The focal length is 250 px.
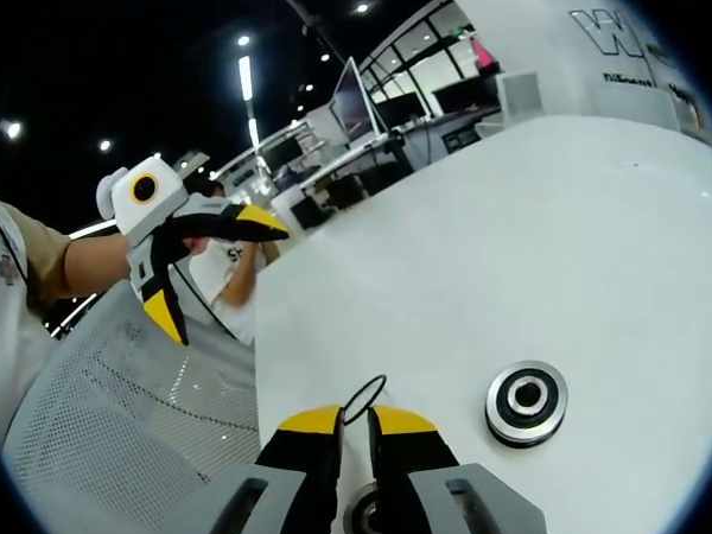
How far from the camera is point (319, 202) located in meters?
3.351

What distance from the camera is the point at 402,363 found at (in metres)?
0.161

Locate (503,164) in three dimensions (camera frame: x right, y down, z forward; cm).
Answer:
(27.4, -19.6, 38.2)

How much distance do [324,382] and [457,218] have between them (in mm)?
241

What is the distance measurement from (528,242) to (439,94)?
324.7 cm

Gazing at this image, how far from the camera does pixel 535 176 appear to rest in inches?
11.40

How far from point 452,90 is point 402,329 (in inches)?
123.72

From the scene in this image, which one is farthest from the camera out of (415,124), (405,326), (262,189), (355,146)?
(262,189)

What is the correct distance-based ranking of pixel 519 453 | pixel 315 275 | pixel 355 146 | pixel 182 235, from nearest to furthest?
pixel 519 453
pixel 182 235
pixel 315 275
pixel 355 146

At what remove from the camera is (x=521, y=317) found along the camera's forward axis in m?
0.140

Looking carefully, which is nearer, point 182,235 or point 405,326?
point 405,326

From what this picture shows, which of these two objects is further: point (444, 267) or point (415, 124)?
point (415, 124)

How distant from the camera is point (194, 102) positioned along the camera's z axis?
2043mm

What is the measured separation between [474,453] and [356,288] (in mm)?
204

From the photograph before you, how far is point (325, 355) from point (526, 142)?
623 millimetres

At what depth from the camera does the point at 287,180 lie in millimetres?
3262

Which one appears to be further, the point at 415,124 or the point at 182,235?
the point at 415,124

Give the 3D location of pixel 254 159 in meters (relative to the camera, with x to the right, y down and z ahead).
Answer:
(-1.836, -1.977, 4.016)

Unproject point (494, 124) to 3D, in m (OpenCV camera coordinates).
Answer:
(0.877, -0.932, 1.240)

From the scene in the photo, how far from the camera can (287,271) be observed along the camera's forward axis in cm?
43.2

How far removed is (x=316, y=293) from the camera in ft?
1.008

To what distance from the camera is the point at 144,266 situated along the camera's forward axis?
0.517ft

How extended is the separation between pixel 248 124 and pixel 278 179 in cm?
139.1
